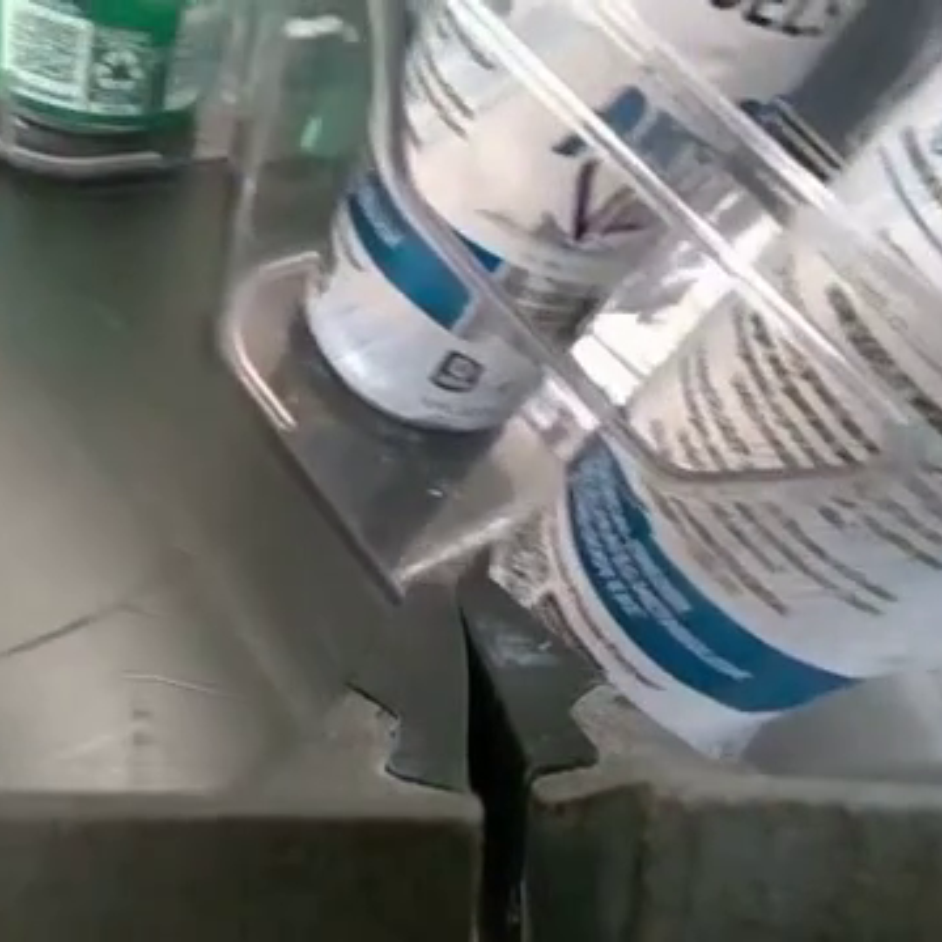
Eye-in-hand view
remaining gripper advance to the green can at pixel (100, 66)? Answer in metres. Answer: 0.102 metres.
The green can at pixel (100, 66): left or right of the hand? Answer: Left.
